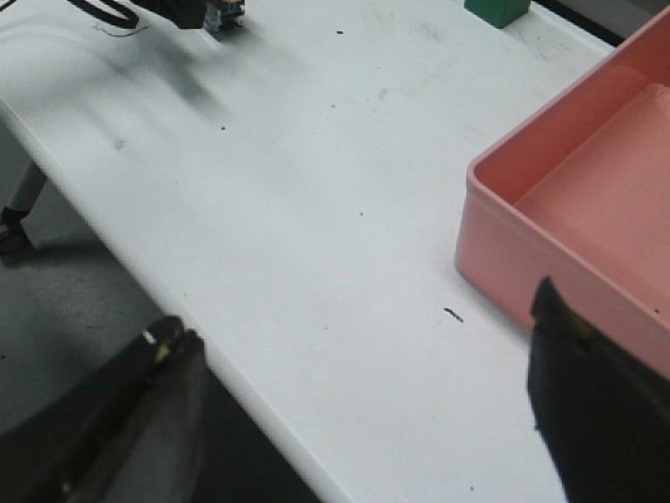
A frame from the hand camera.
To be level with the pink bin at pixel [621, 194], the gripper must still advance 0.361 m.
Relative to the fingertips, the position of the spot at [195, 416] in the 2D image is lower.
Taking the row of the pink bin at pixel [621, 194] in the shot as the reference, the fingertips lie below it.
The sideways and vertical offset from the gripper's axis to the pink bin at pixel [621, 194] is 0.208 m right and 0.107 m down.
